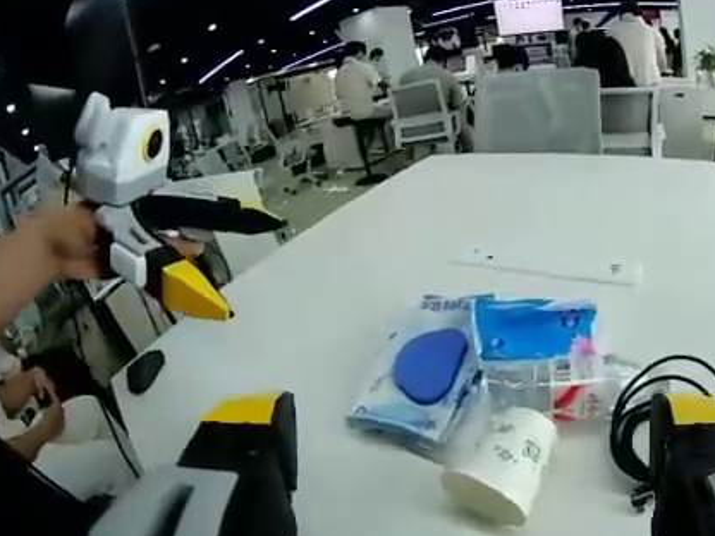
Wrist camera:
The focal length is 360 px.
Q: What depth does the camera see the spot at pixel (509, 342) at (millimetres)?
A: 342 mm
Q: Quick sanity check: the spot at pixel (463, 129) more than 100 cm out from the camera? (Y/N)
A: Y
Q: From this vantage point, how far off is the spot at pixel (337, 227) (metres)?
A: 0.888 m
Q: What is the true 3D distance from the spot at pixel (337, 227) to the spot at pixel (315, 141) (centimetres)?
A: 425.8 cm
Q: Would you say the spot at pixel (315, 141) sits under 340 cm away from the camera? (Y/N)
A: N
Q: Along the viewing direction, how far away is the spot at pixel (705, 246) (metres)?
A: 0.379 m
